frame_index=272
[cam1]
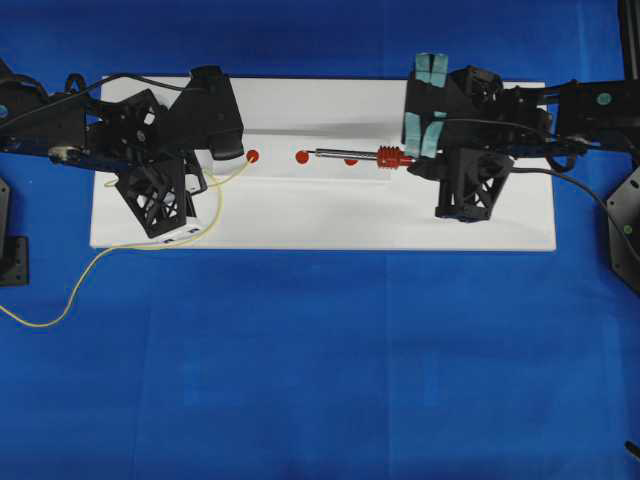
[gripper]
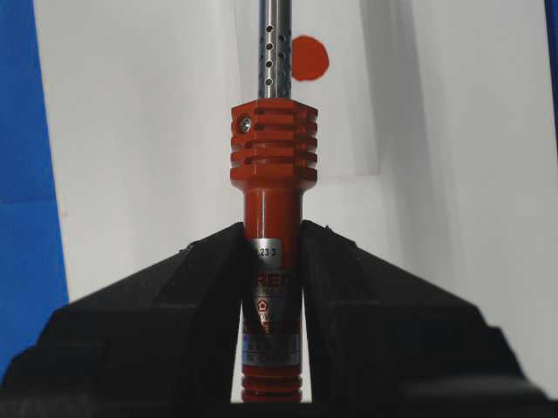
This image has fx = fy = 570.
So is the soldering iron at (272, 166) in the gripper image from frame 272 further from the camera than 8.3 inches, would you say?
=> no
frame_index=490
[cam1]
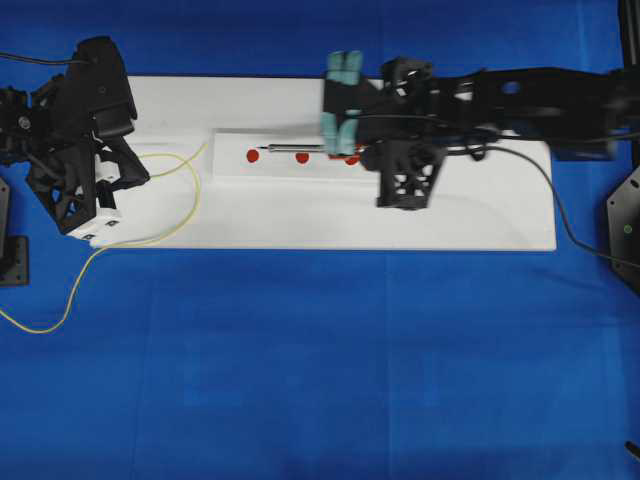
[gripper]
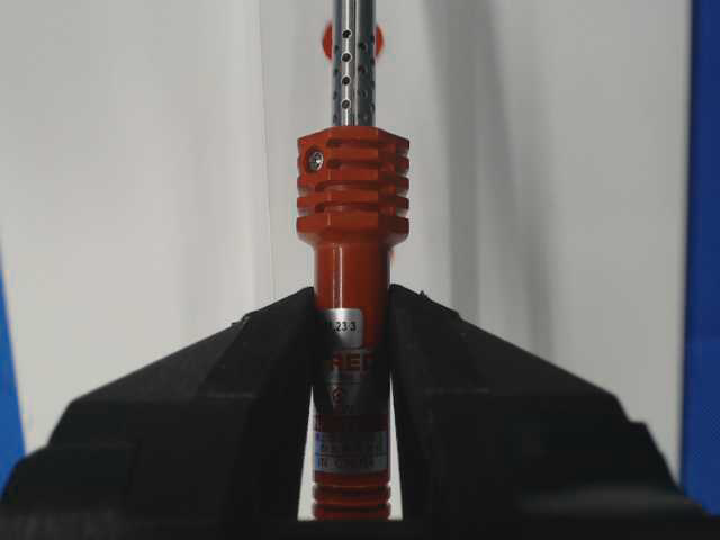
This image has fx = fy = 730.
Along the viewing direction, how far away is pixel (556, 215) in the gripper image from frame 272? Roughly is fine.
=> Its depth is about 10 inches.
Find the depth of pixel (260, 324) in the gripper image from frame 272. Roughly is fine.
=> I'd say 6 inches.
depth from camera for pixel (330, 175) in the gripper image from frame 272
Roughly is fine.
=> 10 inches from the camera.
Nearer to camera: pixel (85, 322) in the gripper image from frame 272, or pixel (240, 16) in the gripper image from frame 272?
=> Should be pixel (85, 322) in the gripper image from frame 272.
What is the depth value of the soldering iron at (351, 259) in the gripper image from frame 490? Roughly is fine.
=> I'd say 6 inches.
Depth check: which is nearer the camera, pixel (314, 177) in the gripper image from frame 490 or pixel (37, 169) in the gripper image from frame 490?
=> That would be pixel (314, 177) in the gripper image from frame 490.
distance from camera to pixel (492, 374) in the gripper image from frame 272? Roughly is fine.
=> That's 3 inches.
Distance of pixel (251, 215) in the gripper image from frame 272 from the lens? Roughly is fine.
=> The depth is 6 inches.
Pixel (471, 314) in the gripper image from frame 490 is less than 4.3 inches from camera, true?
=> no
